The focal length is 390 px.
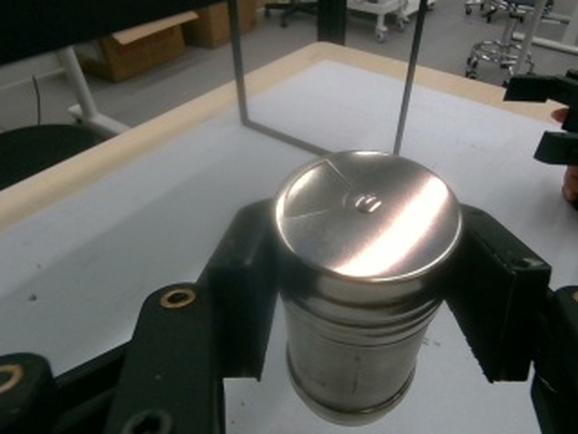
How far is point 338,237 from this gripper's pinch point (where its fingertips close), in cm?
4.7

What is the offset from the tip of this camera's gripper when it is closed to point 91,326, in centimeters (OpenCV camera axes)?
(-15.5, 6.8, 16.9)

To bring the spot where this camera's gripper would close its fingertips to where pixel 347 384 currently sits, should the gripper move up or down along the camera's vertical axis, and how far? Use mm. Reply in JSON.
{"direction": "down", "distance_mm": 31}

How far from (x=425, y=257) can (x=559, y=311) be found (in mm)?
25

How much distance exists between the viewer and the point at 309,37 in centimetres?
266.4

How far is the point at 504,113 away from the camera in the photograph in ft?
1.620

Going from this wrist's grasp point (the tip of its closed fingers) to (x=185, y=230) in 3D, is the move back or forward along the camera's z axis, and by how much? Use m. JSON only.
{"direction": "forward", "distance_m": 0.236}

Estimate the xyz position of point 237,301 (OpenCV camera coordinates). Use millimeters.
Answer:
(-9, 15, 72)

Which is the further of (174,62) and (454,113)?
(174,62)

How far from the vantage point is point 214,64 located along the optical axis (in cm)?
233.2

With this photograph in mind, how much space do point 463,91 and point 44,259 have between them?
1.883 feet

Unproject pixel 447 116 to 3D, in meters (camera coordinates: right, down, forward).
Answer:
(0.203, -0.128, 0.488)

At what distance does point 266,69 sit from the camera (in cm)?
65.5

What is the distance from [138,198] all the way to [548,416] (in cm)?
37.4

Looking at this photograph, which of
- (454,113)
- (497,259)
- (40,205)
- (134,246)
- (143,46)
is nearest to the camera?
(497,259)

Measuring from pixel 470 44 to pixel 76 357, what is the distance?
2910 mm

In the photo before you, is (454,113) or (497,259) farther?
(454,113)

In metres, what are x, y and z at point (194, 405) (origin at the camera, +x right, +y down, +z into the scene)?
(-0.012, 0.023, 0.049)

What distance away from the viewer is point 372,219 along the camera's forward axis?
0.069m

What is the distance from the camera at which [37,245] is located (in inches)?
13.44

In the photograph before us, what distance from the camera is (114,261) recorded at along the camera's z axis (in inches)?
12.82

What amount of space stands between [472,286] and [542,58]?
9.655 feet

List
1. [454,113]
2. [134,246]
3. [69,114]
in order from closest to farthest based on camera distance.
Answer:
[134,246], [454,113], [69,114]

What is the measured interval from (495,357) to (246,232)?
2.11 inches

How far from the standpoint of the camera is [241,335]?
0.075 meters

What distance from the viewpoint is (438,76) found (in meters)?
0.619
